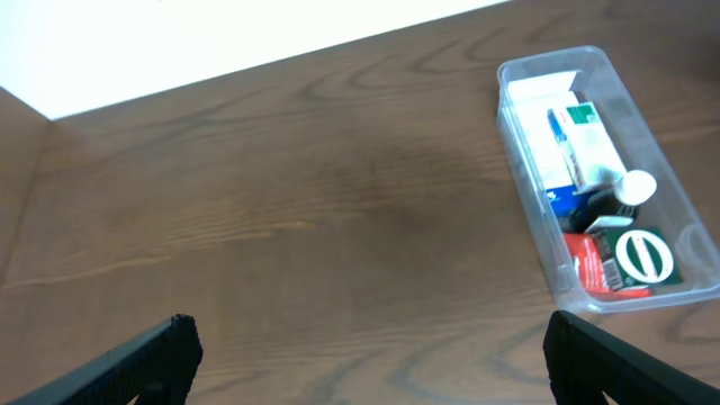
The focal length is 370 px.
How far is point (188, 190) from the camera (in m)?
0.589
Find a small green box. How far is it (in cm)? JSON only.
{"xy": [636, 254], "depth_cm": 37.6}
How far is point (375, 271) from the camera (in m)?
0.482
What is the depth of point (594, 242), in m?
0.409
